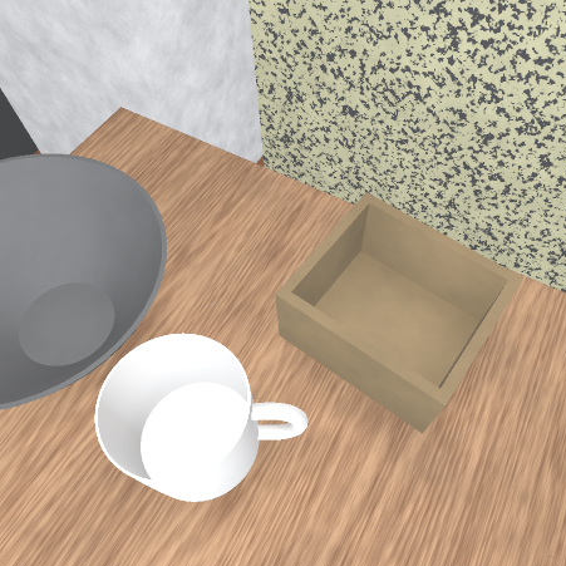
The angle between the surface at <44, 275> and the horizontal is 52°.
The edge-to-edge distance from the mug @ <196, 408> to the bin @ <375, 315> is 5 cm.
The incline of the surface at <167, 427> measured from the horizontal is 0°.
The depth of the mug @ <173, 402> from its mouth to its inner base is 8 cm.
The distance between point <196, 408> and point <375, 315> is 16 cm.
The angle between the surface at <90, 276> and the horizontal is 51°.
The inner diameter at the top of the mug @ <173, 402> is 8 cm.
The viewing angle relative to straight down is 31°.
